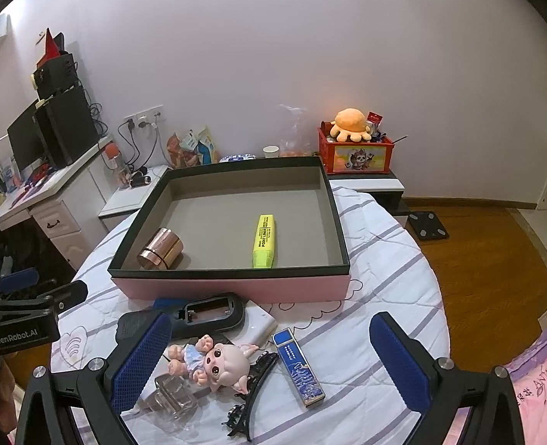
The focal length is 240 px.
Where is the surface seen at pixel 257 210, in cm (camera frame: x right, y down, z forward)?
(-2.6, -2.0, 38.2)

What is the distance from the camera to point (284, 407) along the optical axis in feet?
0.545

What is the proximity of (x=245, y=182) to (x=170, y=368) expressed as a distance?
32.9 cm

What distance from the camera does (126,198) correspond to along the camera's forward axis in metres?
1.033

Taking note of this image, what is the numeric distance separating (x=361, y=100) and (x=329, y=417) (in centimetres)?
125.1

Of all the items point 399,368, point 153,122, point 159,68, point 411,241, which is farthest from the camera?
point 153,122

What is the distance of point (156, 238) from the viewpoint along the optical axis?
287 millimetres

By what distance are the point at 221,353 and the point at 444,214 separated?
5.846 feet

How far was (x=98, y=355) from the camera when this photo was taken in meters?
0.201

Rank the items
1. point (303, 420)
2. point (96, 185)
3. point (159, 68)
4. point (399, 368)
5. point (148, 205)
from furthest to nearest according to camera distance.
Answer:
point (96, 185), point (159, 68), point (148, 205), point (303, 420), point (399, 368)

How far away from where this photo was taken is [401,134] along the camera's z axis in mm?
1142

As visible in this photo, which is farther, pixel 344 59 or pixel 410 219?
pixel 410 219

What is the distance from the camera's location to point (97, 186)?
0.976m

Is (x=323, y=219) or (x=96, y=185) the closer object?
(x=323, y=219)

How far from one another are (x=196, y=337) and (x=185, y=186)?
0.981 feet

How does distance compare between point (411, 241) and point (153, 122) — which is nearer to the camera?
point (411, 241)

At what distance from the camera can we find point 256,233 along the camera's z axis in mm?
340

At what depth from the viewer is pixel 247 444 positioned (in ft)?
0.452

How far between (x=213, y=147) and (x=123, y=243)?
1009mm

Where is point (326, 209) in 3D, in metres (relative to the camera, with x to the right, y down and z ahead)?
(0.078, -0.020, 0.347)

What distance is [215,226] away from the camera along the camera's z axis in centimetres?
35.9

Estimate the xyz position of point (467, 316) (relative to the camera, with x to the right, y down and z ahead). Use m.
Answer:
(0.997, 0.438, 0.836)

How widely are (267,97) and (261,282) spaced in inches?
41.31
